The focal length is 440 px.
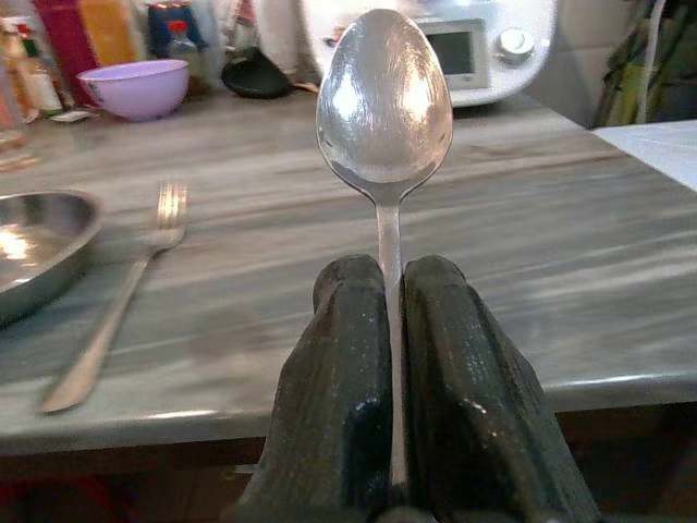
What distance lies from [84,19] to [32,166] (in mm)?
298

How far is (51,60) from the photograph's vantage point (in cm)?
65.7

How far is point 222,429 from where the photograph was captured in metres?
0.19

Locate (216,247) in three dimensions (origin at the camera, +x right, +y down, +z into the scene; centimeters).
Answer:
(-8.8, -0.6, 29.7)

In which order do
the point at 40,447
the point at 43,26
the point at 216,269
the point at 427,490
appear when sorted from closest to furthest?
the point at 427,490 < the point at 40,447 < the point at 216,269 < the point at 43,26

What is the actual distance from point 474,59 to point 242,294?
0.40 m

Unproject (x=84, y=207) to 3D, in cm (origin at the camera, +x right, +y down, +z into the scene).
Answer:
(-17.8, -3.3, 29.8)

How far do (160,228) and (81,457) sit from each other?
0.563ft

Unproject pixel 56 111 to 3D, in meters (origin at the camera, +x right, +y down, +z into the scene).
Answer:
(-0.428, -0.212, 0.648)

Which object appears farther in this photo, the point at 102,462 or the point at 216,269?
the point at 216,269

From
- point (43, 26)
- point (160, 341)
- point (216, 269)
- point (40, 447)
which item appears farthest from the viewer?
point (43, 26)

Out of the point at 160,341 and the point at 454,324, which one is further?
the point at 160,341

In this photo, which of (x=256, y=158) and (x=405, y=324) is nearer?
(x=405, y=324)

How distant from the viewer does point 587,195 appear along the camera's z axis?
33.3cm

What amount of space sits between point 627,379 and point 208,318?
0.657 feet

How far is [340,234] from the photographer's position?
0.995 ft

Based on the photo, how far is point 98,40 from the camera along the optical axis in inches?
25.55

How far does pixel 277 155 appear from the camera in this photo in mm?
446

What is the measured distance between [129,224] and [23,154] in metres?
0.26

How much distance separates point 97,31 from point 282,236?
1.841 feet

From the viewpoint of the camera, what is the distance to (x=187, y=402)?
0.19 metres

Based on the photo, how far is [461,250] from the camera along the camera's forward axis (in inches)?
10.93

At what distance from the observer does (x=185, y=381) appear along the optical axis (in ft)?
0.66
